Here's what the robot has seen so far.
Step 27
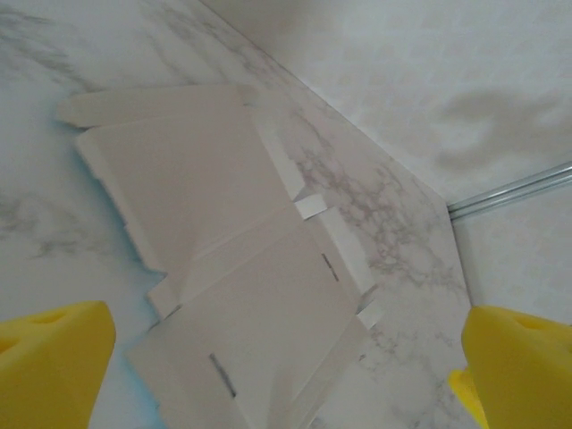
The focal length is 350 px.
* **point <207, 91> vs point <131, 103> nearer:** point <131, 103>
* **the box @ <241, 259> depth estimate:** 13.3 inches
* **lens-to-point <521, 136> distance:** 25.2 inches
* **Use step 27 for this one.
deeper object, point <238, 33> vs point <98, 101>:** point <238, 33>
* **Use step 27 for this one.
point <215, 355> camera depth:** 11.2 inches
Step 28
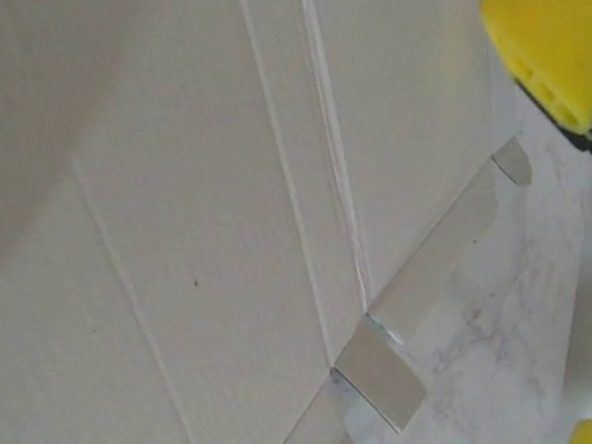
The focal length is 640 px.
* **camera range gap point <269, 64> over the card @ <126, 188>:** 1.6 inches
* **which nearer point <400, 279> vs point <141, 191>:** point <141, 191>
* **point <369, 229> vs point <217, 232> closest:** point <217, 232>
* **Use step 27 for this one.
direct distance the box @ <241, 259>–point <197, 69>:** 8.5 inches
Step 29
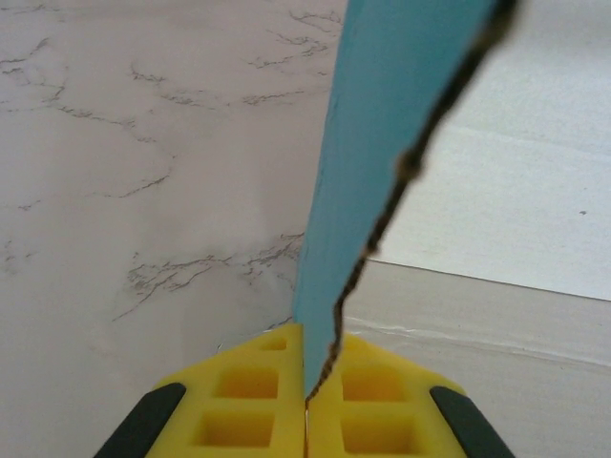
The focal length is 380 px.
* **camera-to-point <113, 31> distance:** 7.2 inches
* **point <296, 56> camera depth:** 7.8 inches
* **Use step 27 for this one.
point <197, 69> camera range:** 15.2 inches
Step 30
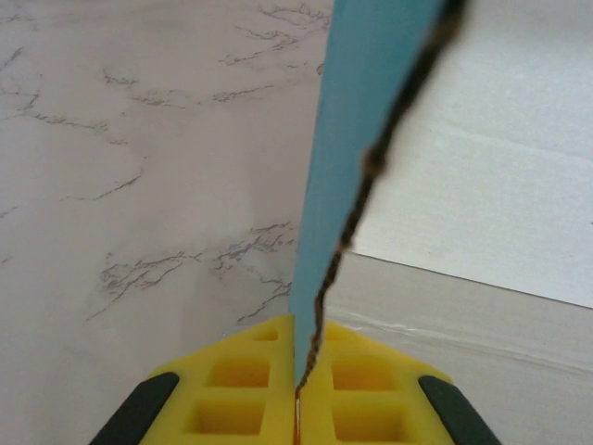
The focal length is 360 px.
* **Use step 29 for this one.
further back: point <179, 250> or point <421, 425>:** point <179, 250>
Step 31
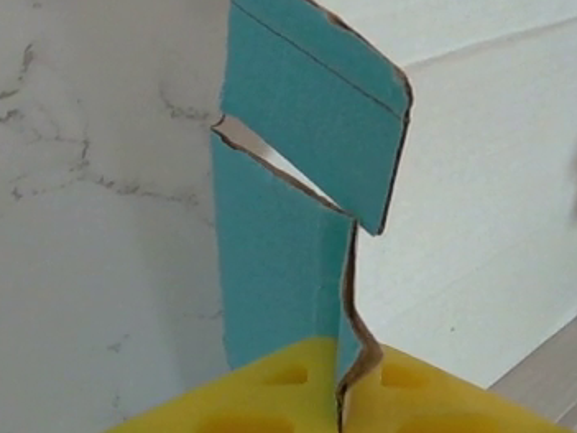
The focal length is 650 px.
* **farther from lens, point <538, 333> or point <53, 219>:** point <538, 333>
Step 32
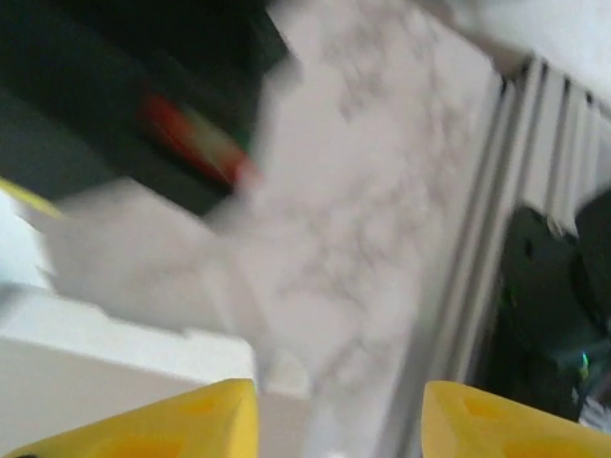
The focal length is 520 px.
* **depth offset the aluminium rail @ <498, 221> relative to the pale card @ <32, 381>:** 6.4 inches
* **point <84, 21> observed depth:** 2.8 inches
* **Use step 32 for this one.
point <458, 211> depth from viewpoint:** 15.2 inches
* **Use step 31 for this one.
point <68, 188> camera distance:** 7.6 inches
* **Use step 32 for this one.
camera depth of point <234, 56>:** 3.7 inches
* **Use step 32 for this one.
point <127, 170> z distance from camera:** 3.5 inches
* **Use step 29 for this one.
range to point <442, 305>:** 5.2 inches
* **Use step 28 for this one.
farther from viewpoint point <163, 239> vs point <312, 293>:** point <312, 293>
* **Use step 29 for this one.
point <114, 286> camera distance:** 4.6 inches
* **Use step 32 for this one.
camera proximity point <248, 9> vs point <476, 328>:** point <248, 9>
